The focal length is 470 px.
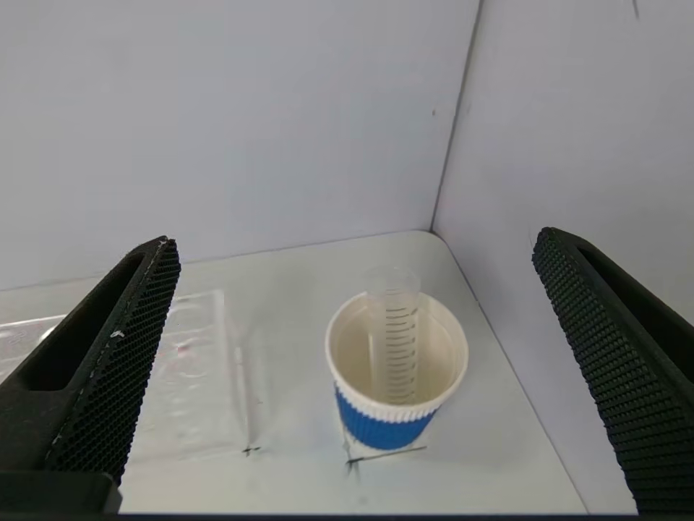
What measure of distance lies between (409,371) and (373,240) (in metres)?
0.19

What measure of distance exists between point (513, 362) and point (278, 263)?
0.21 meters

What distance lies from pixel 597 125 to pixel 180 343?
0.29m

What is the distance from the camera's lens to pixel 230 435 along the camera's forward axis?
312 mm

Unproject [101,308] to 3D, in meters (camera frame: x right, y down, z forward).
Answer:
(-0.051, 0.010, 0.095)

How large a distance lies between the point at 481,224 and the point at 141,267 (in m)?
0.30

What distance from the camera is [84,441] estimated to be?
7.3cm

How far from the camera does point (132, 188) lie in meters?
0.35

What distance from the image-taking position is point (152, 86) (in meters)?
0.30

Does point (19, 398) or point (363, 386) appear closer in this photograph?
point (19, 398)

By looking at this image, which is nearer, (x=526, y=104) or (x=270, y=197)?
(x=526, y=104)

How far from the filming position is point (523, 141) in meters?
0.30

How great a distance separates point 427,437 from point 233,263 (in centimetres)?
22.0

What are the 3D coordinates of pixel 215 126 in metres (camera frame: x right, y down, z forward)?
(-0.093, -0.095, 0.329)

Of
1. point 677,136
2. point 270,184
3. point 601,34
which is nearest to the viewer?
point 677,136

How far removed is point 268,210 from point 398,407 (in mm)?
214

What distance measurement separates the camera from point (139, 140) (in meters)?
0.32

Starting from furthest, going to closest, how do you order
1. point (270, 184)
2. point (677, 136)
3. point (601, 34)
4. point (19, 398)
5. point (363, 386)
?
1. point (270, 184)
2. point (363, 386)
3. point (601, 34)
4. point (677, 136)
5. point (19, 398)

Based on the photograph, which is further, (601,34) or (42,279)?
(42,279)

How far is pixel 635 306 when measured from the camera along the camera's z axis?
0.10 m

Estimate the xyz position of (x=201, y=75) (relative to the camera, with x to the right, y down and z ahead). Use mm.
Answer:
(-95, -120, 301)

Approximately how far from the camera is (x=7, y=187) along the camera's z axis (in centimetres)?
32.1

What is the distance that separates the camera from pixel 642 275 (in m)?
0.22
